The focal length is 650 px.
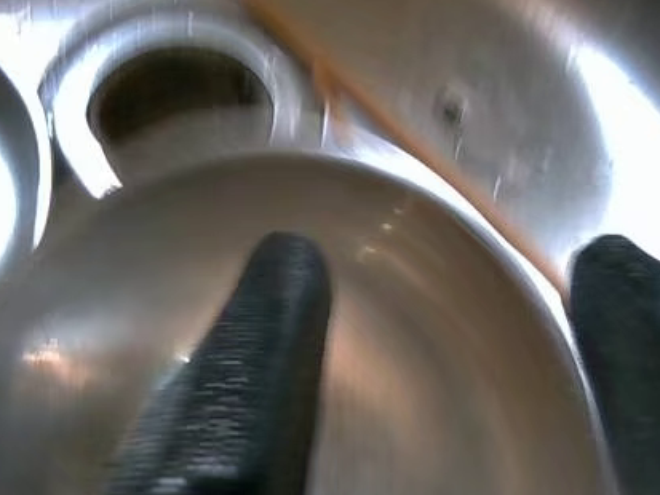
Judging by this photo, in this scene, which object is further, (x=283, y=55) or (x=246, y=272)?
(x=283, y=55)

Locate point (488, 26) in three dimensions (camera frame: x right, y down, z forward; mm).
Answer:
(67, -94, 266)

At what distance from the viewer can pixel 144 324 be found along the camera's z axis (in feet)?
0.560

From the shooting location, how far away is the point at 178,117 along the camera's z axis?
0.264 metres

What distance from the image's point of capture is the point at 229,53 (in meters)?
0.270

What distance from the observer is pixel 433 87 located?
0.866 feet

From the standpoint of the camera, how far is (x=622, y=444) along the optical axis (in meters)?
0.080

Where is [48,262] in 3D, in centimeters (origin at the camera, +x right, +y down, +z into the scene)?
(-7.0, 0.4, 17.2)

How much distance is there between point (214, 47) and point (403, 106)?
82 mm

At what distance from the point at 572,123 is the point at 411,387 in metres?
0.141

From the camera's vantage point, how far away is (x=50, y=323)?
170mm

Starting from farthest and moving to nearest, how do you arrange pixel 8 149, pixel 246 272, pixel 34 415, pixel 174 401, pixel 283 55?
pixel 283 55 > pixel 8 149 > pixel 34 415 > pixel 246 272 > pixel 174 401

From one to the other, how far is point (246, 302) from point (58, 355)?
0.107 metres

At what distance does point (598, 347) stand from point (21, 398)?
0.136 m

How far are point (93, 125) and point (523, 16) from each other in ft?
0.586

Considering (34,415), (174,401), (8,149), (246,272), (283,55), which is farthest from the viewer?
(283,55)

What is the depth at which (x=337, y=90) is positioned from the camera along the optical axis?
26.3 centimetres

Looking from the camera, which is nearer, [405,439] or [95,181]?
[405,439]

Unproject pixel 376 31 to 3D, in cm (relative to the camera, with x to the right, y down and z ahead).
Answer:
(2.0, -9.2, 27.0)

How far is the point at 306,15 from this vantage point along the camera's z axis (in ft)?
0.896

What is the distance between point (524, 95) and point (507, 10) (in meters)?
0.038

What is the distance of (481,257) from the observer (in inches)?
7.13
